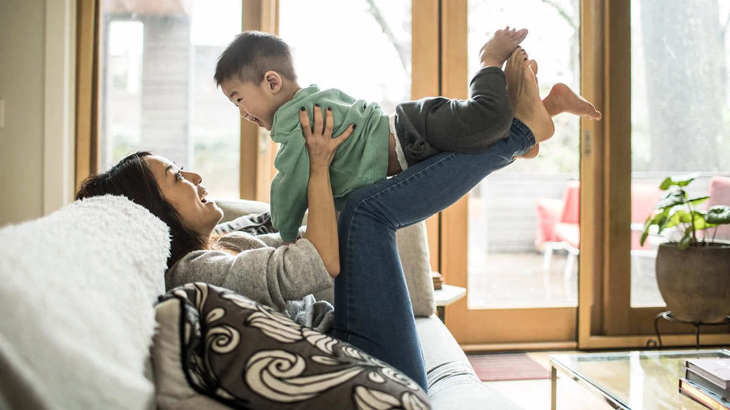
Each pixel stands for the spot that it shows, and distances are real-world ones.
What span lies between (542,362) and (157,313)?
2.57 m

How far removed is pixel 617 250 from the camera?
3.08 meters

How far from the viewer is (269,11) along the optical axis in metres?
2.90

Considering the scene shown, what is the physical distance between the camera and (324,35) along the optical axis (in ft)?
9.95

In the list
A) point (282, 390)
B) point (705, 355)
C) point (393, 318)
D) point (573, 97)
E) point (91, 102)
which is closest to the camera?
point (282, 390)

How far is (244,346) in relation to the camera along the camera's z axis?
719 millimetres

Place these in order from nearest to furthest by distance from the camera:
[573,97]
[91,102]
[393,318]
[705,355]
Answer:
[393,318], [573,97], [705,355], [91,102]

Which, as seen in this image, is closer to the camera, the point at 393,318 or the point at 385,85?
the point at 393,318

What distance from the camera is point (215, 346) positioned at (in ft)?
2.35

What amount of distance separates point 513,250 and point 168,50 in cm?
222

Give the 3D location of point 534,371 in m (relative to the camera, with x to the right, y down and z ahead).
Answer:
(0.85, 0.83, 2.73)

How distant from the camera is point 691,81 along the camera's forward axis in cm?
313

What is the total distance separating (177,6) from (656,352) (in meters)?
2.80

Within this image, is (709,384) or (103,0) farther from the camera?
(103,0)

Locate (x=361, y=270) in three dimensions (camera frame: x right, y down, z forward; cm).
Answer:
(-1, 14, 116)

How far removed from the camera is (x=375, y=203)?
3.90 feet

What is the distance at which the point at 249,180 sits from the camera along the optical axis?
294cm

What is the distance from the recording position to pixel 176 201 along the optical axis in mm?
1274

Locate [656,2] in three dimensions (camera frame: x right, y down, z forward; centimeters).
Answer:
(166, -115, 309)

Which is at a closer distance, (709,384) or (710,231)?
(709,384)

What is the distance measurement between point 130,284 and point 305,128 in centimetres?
69

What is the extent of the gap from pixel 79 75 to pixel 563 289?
9.47ft

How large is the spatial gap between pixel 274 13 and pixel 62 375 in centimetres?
271
